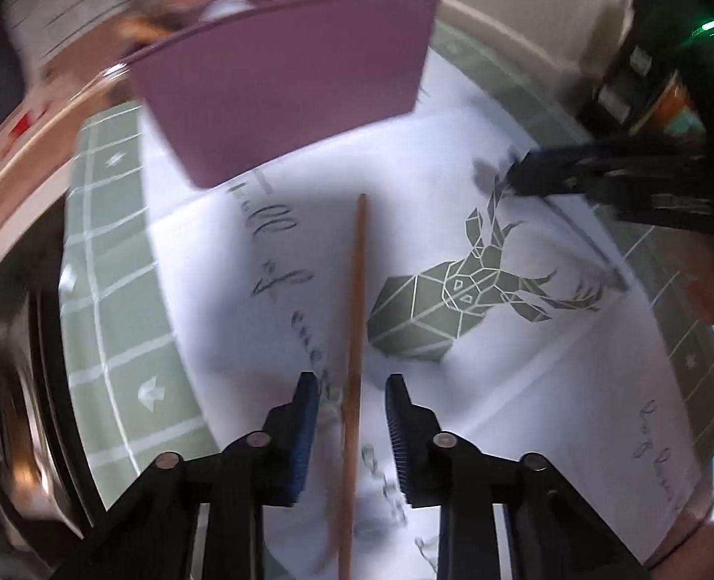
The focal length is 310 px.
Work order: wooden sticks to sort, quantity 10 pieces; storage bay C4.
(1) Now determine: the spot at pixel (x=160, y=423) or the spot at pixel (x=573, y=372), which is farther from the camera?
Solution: spot at pixel (x=573, y=372)
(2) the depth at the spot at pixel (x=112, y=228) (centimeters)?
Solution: 15.5
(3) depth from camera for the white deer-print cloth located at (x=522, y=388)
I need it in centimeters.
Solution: 13.9
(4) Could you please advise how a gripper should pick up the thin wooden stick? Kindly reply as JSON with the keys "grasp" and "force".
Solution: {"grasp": "close the jaws across its narrow width, near the middle of its length", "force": "gentle, to avoid snapping it"}
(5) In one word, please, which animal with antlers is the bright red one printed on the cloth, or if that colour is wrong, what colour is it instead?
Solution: Green
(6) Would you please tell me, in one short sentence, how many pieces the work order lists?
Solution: The work order lists 10 pieces.
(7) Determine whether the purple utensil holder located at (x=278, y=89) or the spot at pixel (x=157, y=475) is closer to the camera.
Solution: spot at pixel (x=157, y=475)
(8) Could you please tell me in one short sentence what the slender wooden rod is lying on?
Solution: It is lying on a white cloth printed with an animal's head and lettering.
